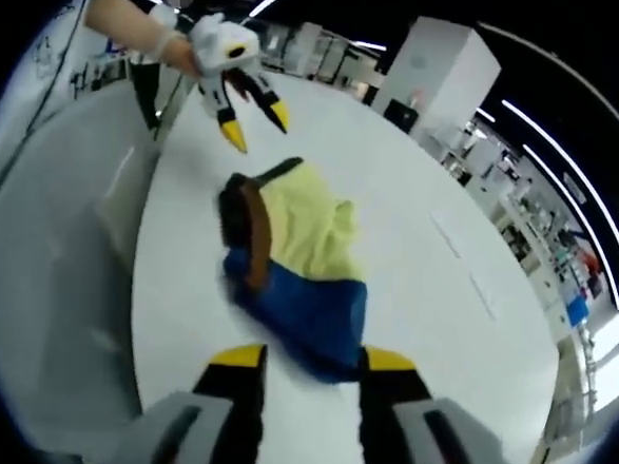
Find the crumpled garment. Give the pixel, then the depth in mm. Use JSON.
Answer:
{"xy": [296, 263], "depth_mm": 208}

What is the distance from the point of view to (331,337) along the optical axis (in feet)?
0.518

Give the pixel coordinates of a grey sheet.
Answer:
(56, 247)

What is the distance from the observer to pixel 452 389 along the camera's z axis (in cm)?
19.4

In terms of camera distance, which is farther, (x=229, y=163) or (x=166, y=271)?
(x=229, y=163)

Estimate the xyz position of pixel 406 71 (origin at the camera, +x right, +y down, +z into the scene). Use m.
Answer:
(1.316, -2.231, 2.234)

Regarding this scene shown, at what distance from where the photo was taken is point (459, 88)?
1914mm

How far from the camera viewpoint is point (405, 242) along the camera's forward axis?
370 mm

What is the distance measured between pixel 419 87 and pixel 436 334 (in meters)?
3.034

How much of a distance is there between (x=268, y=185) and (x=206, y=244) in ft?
0.320

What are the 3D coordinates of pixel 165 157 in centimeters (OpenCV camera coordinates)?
(-24.5, -13.1, 30.5)

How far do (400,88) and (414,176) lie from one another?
2660 millimetres

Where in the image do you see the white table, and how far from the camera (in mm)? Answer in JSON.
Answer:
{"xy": [414, 235], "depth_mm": 399}

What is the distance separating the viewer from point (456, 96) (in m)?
2.014

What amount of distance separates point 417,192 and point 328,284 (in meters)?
0.492

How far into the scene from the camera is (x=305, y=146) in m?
0.494

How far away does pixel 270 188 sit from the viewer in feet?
0.806

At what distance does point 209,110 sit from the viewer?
0.246 meters

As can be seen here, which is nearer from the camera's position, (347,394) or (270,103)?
(347,394)

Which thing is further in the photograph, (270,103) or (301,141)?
(301,141)
